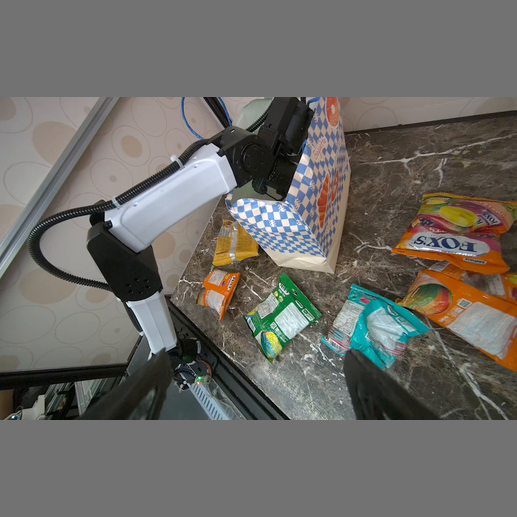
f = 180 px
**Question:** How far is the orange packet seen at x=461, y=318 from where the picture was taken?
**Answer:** 27.0 cm

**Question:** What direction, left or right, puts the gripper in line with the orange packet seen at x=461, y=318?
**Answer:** right

